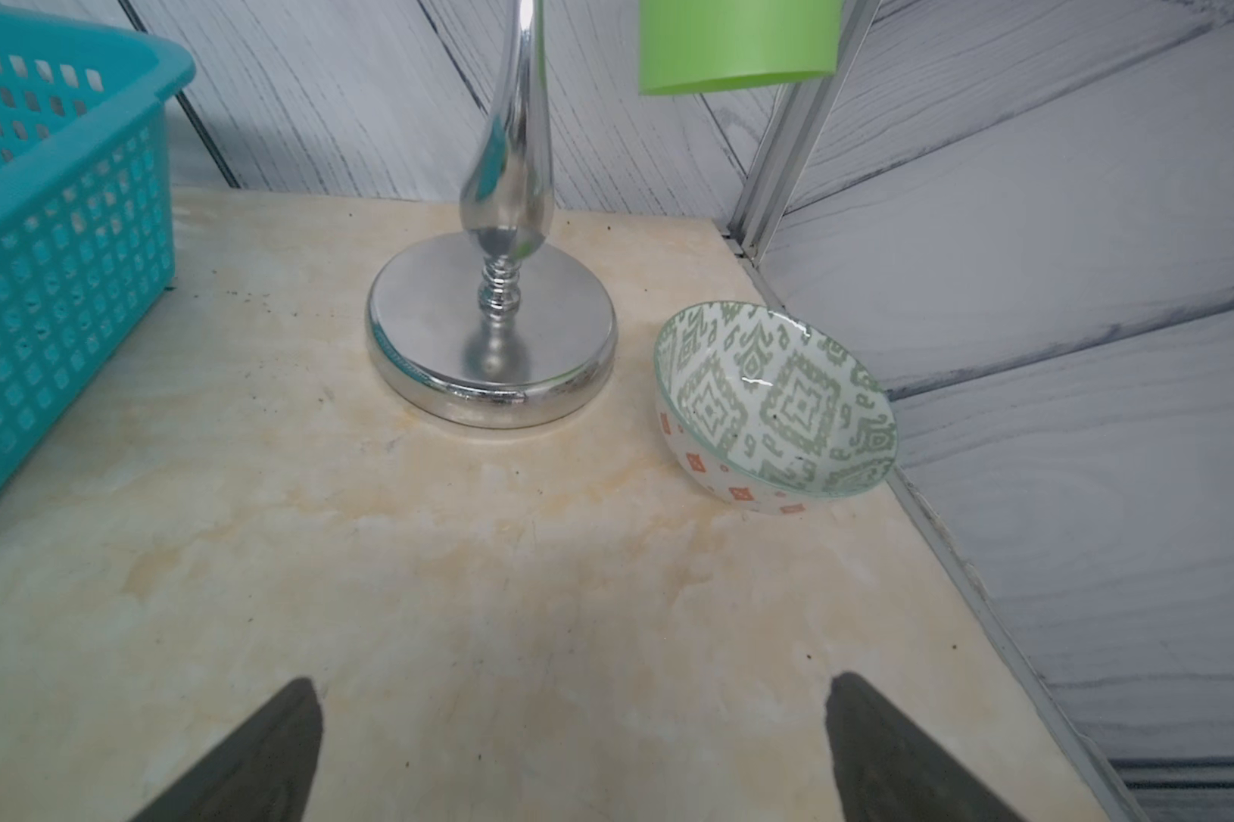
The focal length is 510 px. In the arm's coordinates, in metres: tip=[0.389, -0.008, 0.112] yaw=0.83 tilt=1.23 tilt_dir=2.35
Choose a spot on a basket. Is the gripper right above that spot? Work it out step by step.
Basket: pixel (17, 183)
Going straight down, the gripper lands at: (532, 782)
Gap right in the image ≈ -0.171 m
Gap up in the image ≈ 0.115 m
Image right, in the arm's axes = (cos(yaw), sin(yaw)) = (cos(0.83), sin(0.83)) = (0.675, 0.738)
Image up, in the arm's axes = (-sin(yaw), cos(yaw)) = (-0.738, 0.675)
Move = gap right · image right + gap up · image up = -0.171 · (0.675, 0.738) + 0.115 · (-0.738, 0.675) = (-0.200, -0.049) m
Target = tip + move = (0.389, -0.008) + (-0.200, -0.049) = (0.189, -0.057) m
Distance to move = √((-0.200)² + (-0.049)²) = 0.206 m
Lined up (within 0.02 m)? 0.206 ≥ 0.02, so no
